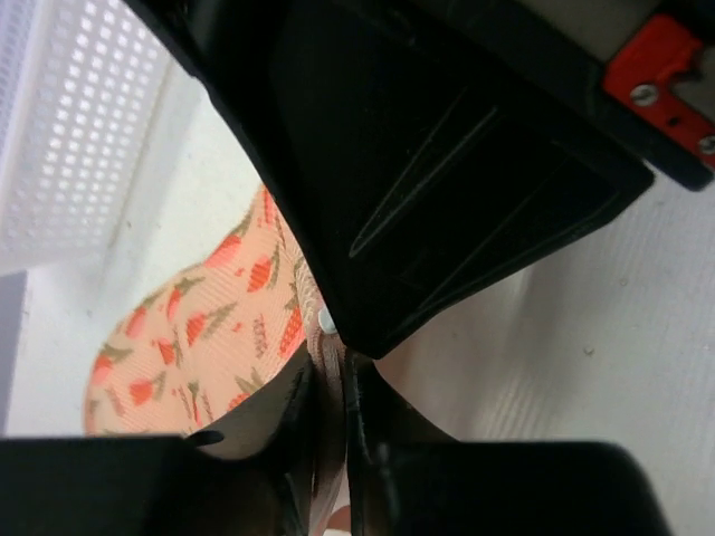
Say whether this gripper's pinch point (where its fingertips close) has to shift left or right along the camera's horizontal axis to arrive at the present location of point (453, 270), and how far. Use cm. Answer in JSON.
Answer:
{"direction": "right", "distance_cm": 2.6}

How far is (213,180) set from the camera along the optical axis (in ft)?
1.05

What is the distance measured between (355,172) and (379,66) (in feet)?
0.06

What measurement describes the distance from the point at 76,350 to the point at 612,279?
0.48m

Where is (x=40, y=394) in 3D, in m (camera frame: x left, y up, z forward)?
(0.360, -0.137, 0.479)

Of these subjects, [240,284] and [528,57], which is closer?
[528,57]

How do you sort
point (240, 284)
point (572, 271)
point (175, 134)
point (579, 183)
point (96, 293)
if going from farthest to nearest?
1. point (96, 293)
2. point (175, 134)
3. point (240, 284)
4. point (572, 271)
5. point (579, 183)

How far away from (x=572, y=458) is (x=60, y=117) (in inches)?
14.47

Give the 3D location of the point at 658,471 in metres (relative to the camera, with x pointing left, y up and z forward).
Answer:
(-0.115, -0.078, 0.168)

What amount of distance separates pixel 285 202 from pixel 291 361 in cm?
5.2

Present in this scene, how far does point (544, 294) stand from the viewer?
193 mm

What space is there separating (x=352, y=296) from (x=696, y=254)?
0.470 feet

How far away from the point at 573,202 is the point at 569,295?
0.13 m

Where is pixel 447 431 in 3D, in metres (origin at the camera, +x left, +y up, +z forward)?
(-0.041, -0.080, 0.216)

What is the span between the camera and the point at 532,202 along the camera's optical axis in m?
0.07

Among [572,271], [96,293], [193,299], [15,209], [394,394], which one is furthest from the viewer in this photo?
[96,293]

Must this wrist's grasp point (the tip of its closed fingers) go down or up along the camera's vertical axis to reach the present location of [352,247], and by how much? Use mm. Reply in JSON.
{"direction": "up", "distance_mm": 29}

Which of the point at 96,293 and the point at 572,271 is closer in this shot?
the point at 572,271

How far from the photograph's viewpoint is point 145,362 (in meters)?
0.29

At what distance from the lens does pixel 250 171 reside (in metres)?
0.30

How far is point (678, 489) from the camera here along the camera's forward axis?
0.540 ft

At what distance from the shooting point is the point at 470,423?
21.0cm

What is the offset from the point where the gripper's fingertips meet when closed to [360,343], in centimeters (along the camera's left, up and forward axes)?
(-0.7, 0.6, -3.4)

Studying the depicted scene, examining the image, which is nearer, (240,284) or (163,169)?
(240,284)

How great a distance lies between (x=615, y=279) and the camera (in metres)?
0.18

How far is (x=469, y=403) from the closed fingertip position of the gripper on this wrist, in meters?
0.10

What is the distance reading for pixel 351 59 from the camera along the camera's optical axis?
0.06m
